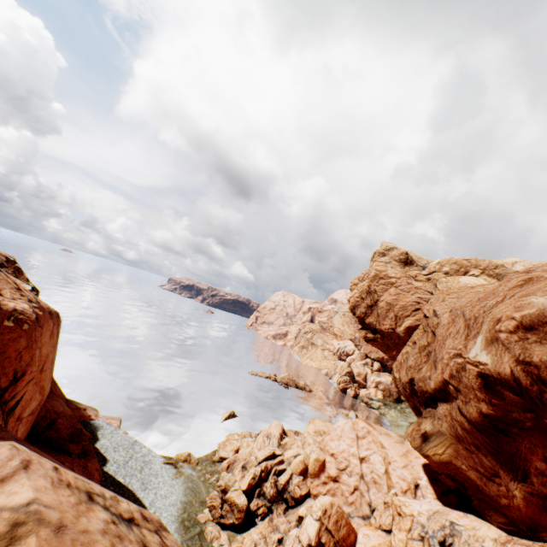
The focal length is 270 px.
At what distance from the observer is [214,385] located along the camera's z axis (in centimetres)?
5484

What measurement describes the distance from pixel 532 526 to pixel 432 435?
5.63 meters

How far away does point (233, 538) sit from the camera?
2127cm

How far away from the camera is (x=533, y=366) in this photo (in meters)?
13.0

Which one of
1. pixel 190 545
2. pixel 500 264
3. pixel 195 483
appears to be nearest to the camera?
pixel 190 545

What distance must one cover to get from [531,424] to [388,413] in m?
67.8

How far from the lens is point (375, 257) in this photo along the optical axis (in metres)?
68.8

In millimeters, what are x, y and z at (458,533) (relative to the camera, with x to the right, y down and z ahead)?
(11005, 15478, 16266)

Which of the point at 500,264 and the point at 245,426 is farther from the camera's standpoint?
the point at 500,264

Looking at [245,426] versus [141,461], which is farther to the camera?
[245,426]

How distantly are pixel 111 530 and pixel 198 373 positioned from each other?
5874cm

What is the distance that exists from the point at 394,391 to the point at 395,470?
2523 inches

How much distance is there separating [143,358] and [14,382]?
49.8 meters

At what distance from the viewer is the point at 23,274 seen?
28875 mm

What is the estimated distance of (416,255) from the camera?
226ft

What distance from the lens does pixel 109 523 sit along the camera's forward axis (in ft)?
14.5

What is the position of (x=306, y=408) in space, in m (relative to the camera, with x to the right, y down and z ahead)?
(7.05, 28.82, 58.56)

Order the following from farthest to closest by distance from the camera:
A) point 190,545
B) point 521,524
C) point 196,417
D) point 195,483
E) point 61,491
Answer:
point 196,417 → point 195,483 → point 190,545 → point 521,524 → point 61,491

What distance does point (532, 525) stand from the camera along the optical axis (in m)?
14.6

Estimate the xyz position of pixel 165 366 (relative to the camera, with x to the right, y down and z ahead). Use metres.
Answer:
(-22.35, 19.17, 56.53)

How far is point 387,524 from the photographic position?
20.6m

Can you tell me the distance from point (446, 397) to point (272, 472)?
1778 cm

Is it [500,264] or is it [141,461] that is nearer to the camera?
[141,461]
